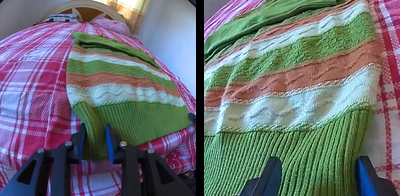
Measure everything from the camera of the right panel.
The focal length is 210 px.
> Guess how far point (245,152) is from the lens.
17.8 cm
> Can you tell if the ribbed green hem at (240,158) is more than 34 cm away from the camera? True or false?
false
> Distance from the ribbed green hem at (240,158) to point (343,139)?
10.1 cm
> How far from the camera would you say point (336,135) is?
13.3 cm
